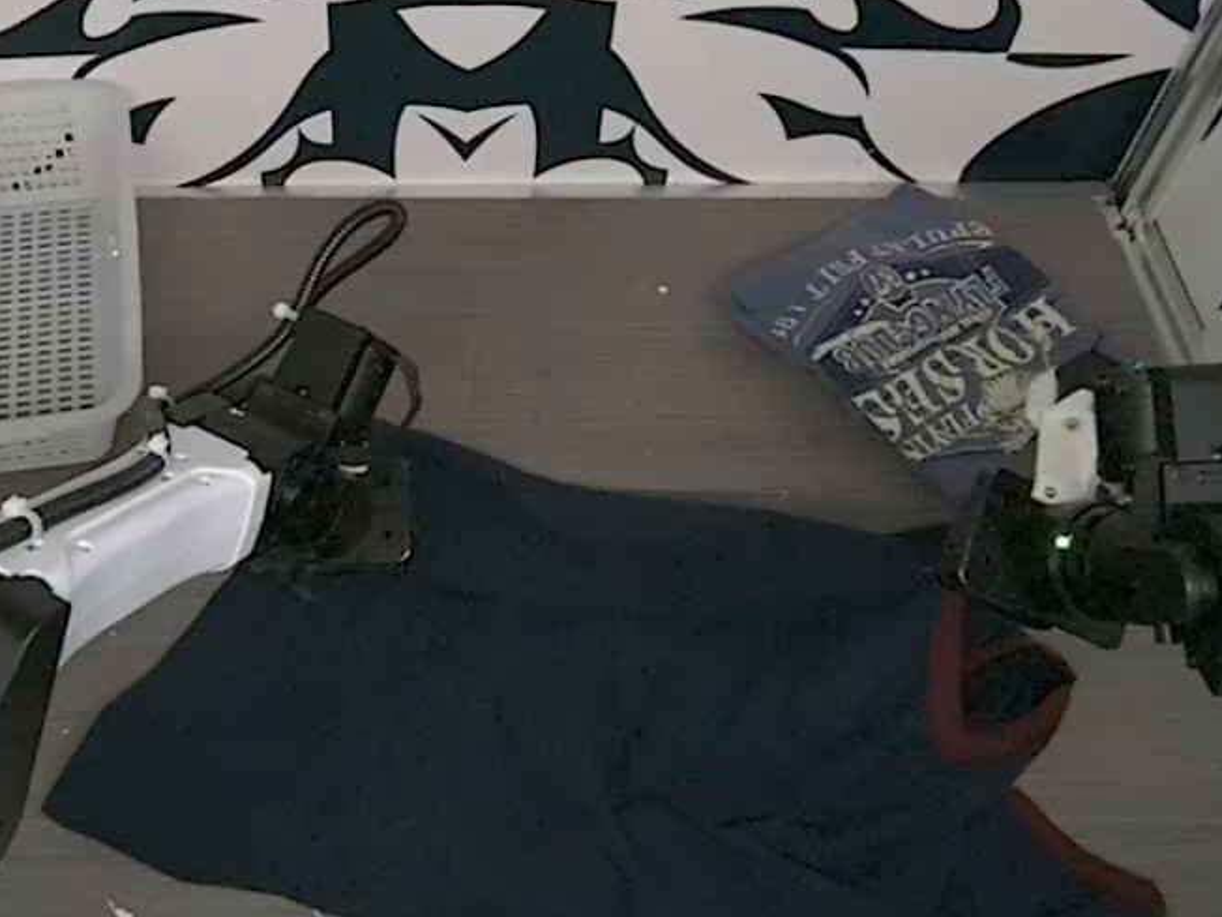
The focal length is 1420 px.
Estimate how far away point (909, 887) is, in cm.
81.9
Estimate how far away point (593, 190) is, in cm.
126.8
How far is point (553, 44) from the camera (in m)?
1.17
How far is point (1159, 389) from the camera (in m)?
0.64
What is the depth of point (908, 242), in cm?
115.2
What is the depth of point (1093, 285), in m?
1.22
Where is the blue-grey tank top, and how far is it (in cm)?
(923, 312), 110.2 cm
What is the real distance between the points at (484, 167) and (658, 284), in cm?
19.1
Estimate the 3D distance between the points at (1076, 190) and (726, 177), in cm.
31.0
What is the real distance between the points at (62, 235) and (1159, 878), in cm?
91.5
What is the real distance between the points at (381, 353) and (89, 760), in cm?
33.1
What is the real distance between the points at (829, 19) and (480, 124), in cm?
29.8
